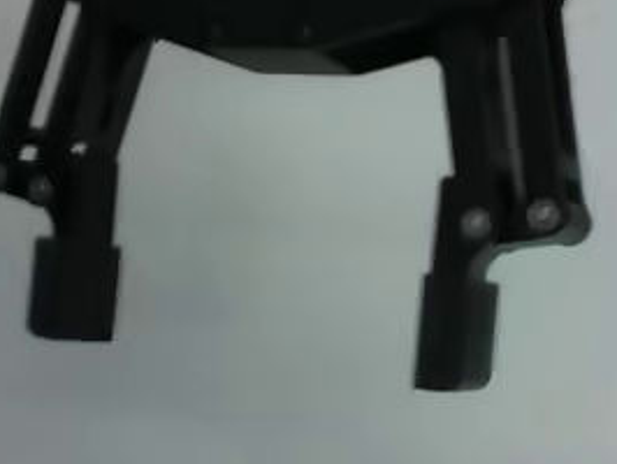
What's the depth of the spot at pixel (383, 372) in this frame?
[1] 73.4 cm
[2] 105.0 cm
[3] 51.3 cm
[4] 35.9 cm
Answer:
4
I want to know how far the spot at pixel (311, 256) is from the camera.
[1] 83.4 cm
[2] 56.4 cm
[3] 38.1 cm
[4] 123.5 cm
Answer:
3
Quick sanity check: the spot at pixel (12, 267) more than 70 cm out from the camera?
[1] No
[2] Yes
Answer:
1
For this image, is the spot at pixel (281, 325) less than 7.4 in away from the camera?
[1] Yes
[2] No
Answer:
2
